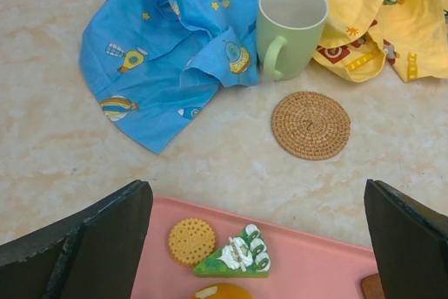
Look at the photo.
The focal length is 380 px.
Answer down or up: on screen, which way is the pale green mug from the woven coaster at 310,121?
Up.

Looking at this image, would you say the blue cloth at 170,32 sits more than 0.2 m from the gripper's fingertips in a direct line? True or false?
True.

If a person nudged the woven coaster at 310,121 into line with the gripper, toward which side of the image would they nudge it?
Left.

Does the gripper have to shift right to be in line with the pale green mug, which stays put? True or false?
True.

